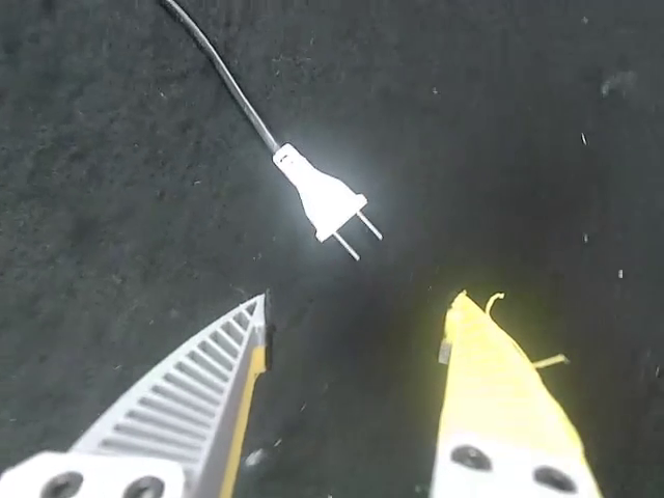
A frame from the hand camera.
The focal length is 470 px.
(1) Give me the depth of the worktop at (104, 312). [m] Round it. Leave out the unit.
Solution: 0.18
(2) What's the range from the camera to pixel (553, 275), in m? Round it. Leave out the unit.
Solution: 0.21
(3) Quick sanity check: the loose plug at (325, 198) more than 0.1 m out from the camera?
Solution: yes
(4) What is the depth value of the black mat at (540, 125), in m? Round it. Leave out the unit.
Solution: 0.21
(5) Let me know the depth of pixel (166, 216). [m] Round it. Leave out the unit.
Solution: 0.19
